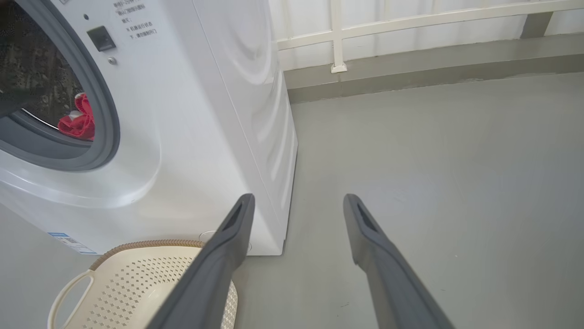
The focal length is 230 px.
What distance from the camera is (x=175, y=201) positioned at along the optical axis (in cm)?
35.4

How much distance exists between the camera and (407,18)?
2.618 feet

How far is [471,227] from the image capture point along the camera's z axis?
0.427m

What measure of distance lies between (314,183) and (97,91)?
1.549 feet

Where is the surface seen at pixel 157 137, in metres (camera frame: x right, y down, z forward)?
(-0.166, -0.031, 0.273)

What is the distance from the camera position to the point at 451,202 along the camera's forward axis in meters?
0.478

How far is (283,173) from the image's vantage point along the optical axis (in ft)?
1.626

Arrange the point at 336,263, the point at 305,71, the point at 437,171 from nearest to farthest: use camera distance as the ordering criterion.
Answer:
the point at 336,263 < the point at 437,171 < the point at 305,71

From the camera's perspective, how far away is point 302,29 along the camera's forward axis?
0.839 metres

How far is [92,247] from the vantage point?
0.518 metres

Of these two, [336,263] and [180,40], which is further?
[336,263]

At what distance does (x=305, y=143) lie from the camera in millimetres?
736

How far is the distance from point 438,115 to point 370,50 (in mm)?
419

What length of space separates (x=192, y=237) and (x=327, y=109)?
646mm

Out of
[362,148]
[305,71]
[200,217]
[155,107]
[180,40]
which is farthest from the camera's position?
[305,71]

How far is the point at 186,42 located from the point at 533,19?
49.09 inches

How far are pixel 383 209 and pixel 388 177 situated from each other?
0.330ft

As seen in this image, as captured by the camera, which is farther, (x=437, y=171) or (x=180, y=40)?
(x=437, y=171)

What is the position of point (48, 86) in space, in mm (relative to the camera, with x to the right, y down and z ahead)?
(-482, -151, 416)

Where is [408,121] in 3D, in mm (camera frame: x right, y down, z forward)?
(374, -133, 714)

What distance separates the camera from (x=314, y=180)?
1.994 feet

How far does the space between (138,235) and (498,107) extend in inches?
40.82

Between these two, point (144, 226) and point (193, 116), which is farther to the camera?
point (144, 226)
